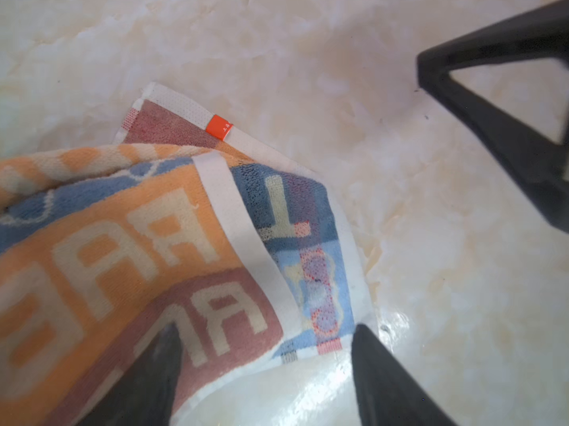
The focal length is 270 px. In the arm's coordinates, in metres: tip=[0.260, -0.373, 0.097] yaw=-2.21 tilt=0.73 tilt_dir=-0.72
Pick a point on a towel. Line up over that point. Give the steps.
Towel: at (60, 251)
Going straight down, the gripper lands at: (254, 308)
Offset right in the image ~ -0.093 m
Offset up in the image ~ 0.031 m
Image right, in the arm's axes = (cos(yaw), sin(yaw)) = (cos(-2.21), sin(-2.21)) = (-0.597, -0.803)
Image up, in the arm's axes = (-sin(yaw), cos(yaw)) = (0.803, -0.597)
Move = offset right * image right + offset up * image up = -0.093 * (-0.597, -0.803) + 0.031 * (0.803, -0.597) = (0.080, 0.056) m
New position = tip + move = (0.260, -0.373) + (0.080, 0.056) = (0.340, -0.317) m
Distance to move = sqrt(0.080**2 + 0.056**2) = 0.098 m
Lined up to begin with (within 0.02 m)? 0.098 >= 0.02, so no
